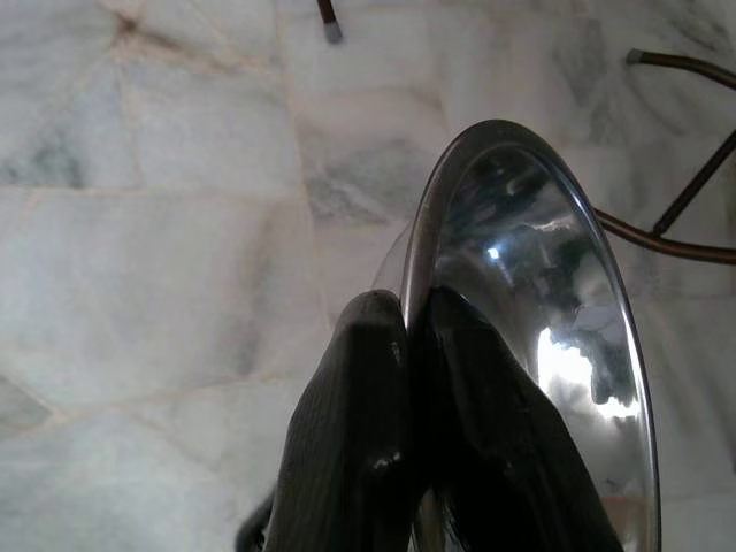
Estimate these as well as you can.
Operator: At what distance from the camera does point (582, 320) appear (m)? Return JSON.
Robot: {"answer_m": 0.204}
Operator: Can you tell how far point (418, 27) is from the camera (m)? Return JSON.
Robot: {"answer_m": 0.831}
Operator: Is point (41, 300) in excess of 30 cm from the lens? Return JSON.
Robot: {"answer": true}
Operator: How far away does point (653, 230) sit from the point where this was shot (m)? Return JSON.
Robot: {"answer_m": 0.675}
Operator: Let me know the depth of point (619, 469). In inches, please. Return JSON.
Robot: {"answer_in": 7.5}
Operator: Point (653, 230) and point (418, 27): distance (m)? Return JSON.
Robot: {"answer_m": 0.529}
